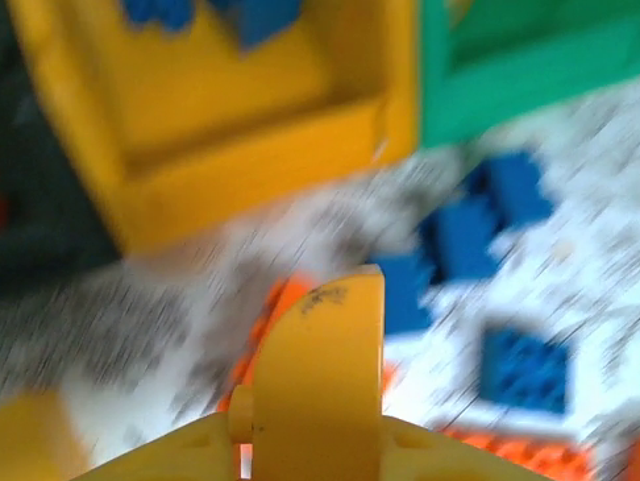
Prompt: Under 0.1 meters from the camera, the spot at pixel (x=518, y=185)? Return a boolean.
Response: False

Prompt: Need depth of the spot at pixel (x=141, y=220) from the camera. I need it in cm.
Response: Roughly 17.8 centimeters from the viewpoint.

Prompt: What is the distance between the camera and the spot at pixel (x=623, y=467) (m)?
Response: 0.221 meters, roughly.

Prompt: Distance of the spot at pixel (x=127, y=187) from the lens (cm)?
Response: The camera is 17.0 centimeters from the spot at pixel (x=127, y=187).

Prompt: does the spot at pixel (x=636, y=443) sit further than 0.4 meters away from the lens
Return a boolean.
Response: False

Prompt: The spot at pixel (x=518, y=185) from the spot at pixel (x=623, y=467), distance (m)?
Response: They're about 0.130 meters apart.

